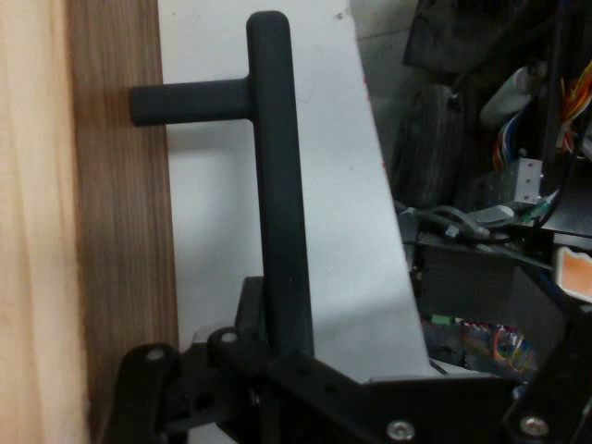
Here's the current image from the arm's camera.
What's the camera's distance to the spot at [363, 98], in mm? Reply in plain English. The camera sees the spot at [363, 98] at a depth of 252 mm.
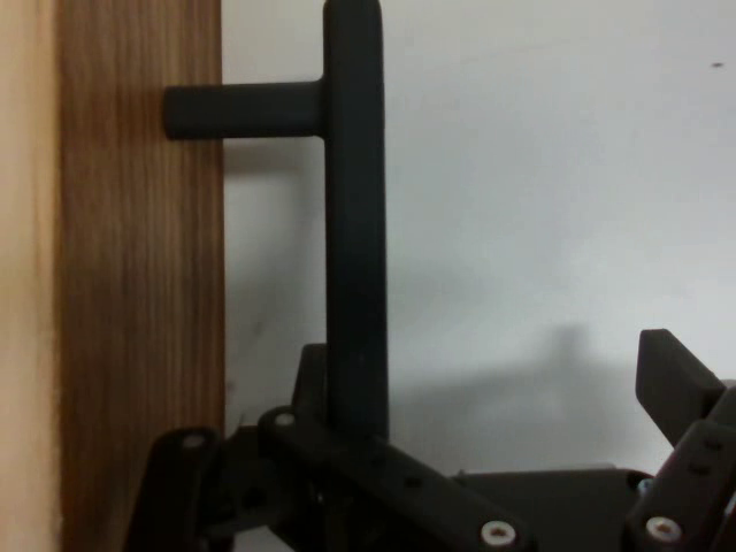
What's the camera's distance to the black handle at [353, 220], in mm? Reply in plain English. The camera sees the black handle at [353, 220] at a depth of 140 mm.
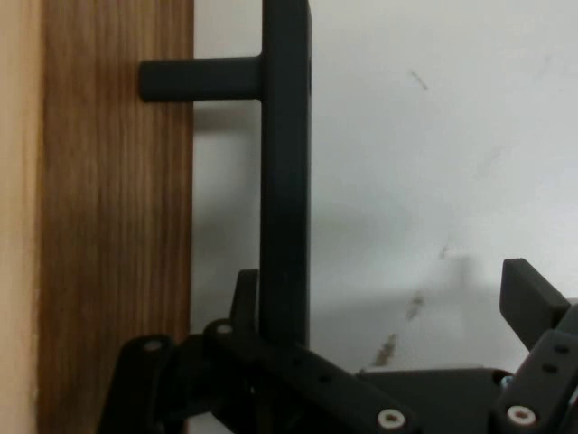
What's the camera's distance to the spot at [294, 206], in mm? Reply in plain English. The camera sees the spot at [294, 206] at a depth of 161 mm.
